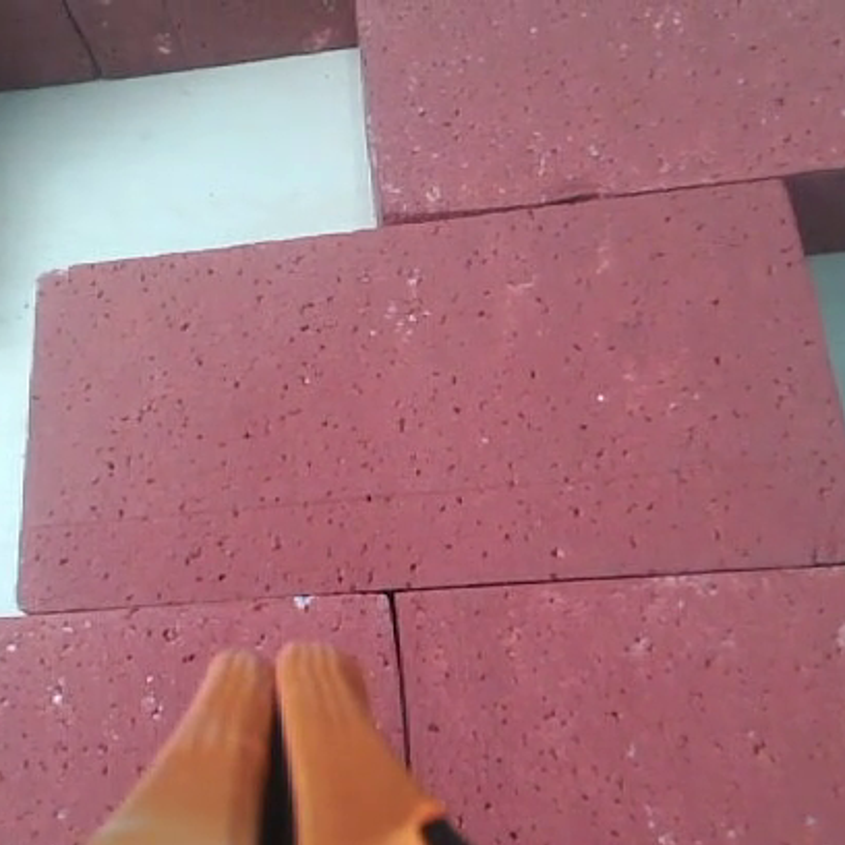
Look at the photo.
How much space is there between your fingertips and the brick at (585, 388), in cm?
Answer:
20.1 cm
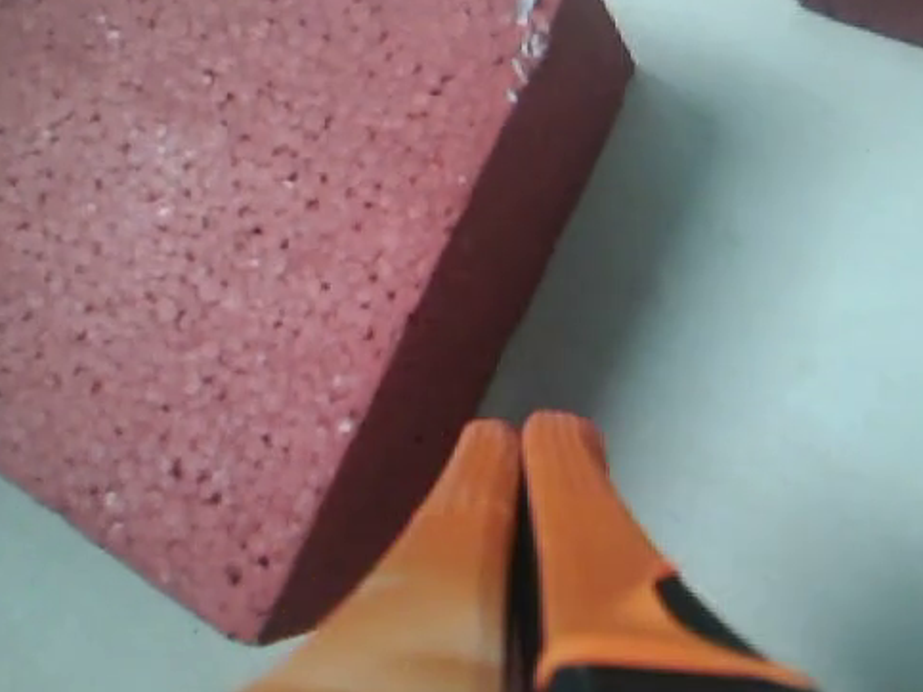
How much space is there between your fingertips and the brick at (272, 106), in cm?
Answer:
7.4 cm
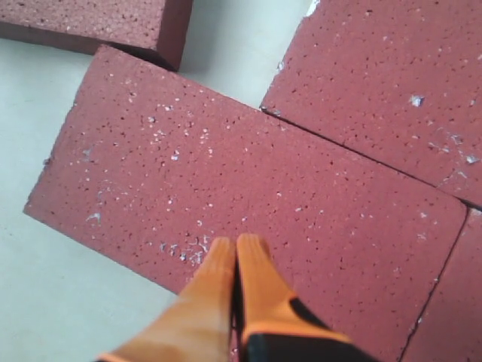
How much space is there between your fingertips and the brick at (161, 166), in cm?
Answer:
12.1 cm
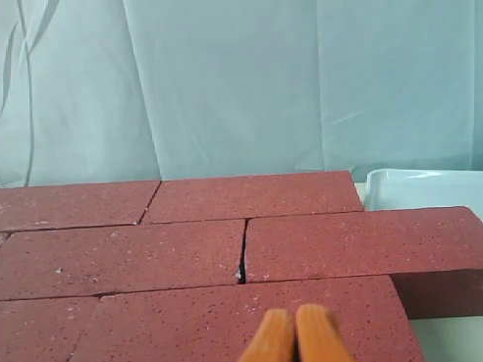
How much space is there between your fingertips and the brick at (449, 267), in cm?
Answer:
32.4 cm
